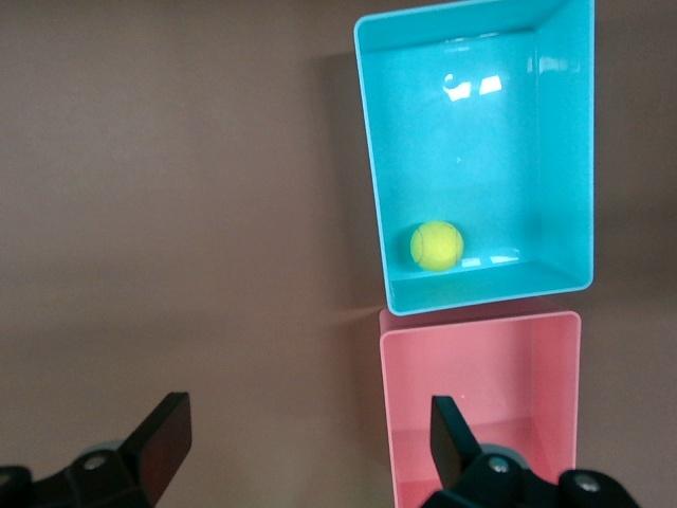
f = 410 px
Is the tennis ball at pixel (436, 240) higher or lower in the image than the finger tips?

higher

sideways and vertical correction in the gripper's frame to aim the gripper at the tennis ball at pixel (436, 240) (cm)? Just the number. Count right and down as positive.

[13.4, -3.7]

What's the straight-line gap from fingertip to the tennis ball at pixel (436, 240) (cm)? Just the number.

38.3

